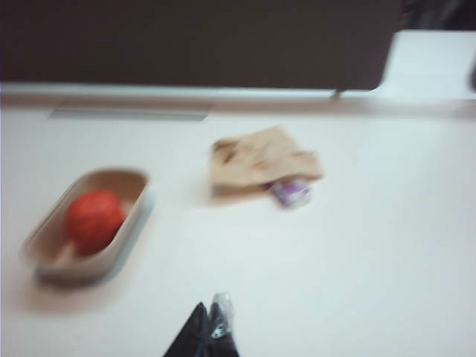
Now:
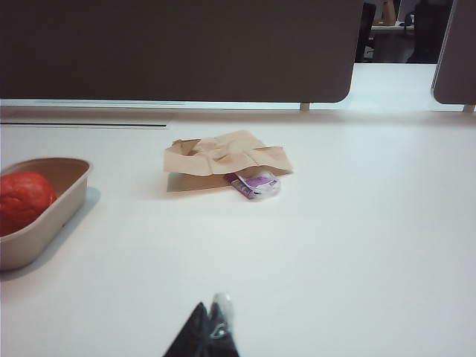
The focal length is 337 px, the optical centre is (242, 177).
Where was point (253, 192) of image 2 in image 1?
[288, 200]
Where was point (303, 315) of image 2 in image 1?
[331, 326]
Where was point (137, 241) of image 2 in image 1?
[191, 249]
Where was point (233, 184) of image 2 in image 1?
[270, 189]
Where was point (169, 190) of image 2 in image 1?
[213, 195]
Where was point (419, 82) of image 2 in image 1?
[459, 57]
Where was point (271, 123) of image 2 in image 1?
[303, 114]
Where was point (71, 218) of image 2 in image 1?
[134, 224]
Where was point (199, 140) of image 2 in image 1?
[238, 143]
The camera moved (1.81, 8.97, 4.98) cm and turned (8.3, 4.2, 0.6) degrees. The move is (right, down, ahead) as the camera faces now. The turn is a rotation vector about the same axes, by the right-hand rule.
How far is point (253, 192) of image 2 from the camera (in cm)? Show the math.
In image 1: (288, 200)
Lens distortion: small
Corrected for the turn = (288, 200) rotated by (-8.3, -4.2, -0.6) degrees = (264, 249)
Disparity in y = 249 - 192 = 57 px
Pixels from centre = 249 - 177 = 72 px
Depth = (focal length * move down - pixels from centre * move ahead) / disparity = (337 * 8.97 - 72 * 4.98) / 57 = (3022.89 - 358.56) / 57 = 2664.33 / 57 = 46.7 cm
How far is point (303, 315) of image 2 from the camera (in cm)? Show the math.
In image 1: (331, 326)
Lens distortion: small
Corrected for the turn = (331, 326) rotated by (-8.3, -4.2, -0.6) degrees = (313, 385)
Disparity in y = 385 - 315 = 70 px
Pixels from centre = 385 - 177 = 208 px
Depth = (focal length * move down - pixels from centre * move ahead) / disparity = (337 * 8.97 - 208 * 4.98) / 70 = (3022.89 - 1035.84) / 70 = 1987.05 / 70 = 28.4 cm
